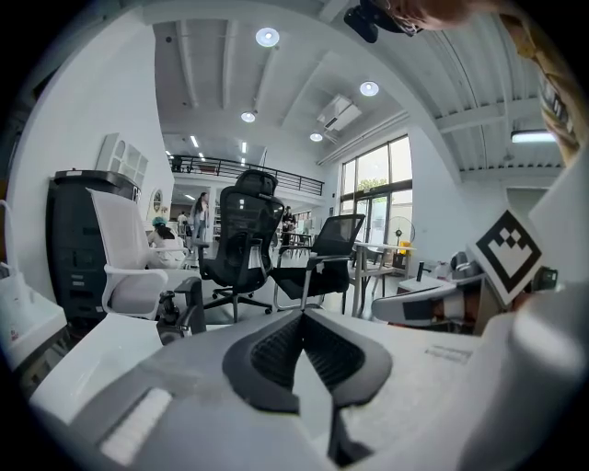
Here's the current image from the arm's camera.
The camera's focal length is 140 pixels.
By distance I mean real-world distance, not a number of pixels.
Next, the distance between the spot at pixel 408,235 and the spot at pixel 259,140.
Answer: Measured point to point, the spot at pixel 408,235 and the spot at pixel 259,140 are 6.15 m apart.
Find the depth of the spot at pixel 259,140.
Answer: Relative to the camera, the spot at pixel 259,140 sits at a depth of 4.80 m.
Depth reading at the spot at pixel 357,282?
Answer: The camera is separated from the spot at pixel 357,282 by 0.96 m.
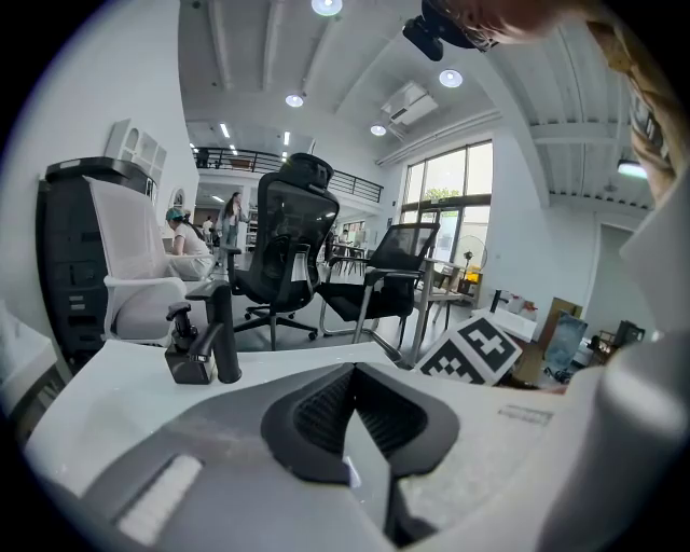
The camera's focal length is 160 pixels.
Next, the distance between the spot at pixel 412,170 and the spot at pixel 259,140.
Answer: Measured point to point, the spot at pixel 412,170 and the spot at pixel 259,140 are 5.22 m apart.
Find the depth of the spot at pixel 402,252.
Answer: Relative to the camera, the spot at pixel 402,252 sits at a depth of 1.00 m.
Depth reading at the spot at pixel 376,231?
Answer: The camera is separated from the spot at pixel 376,231 by 5.74 m.
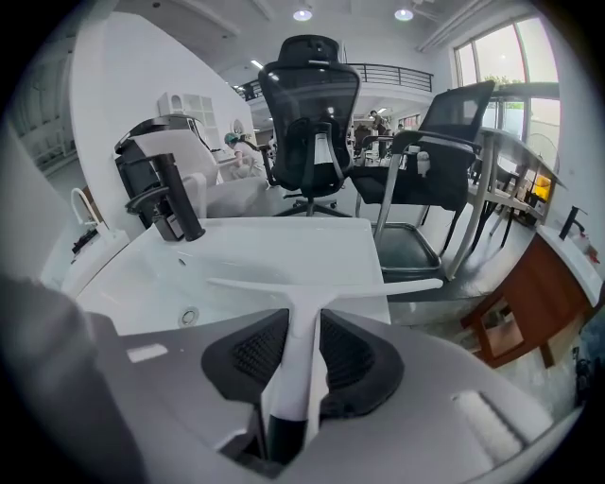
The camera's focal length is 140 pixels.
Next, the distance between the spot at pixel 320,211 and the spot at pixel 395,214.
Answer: Measured point to point, the spot at pixel 320,211 and the spot at pixel 395,214 are 0.69 m apart.
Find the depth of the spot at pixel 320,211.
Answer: Relative to the camera, the spot at pixel 320,211 sits at a depth of 1.07 m.
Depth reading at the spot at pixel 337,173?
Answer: The camera is separated from the spot at pixel 337,173 by 0.72 m.
